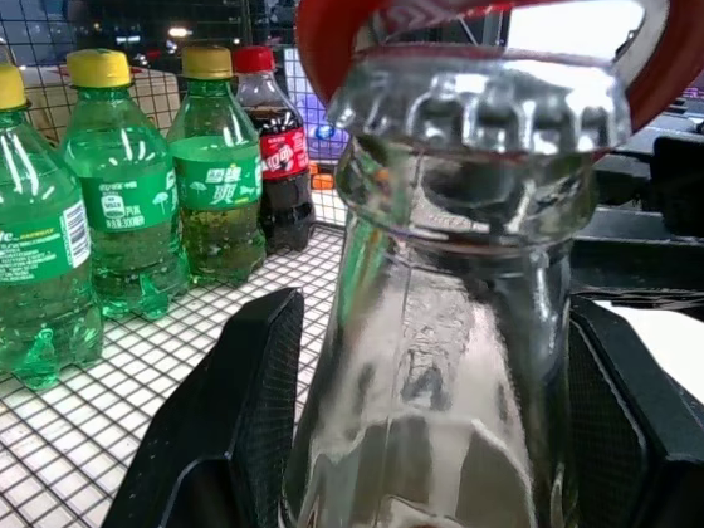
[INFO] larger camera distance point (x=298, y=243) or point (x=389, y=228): Point (x=298, y=243)
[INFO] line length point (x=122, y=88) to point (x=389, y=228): 27 cm
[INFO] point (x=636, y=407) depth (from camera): 6 cm
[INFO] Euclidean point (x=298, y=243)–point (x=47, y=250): 21 cm
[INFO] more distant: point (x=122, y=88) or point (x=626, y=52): Point (x=122, y=88)
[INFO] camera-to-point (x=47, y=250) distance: 24 cm
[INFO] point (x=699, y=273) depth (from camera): 10 cm
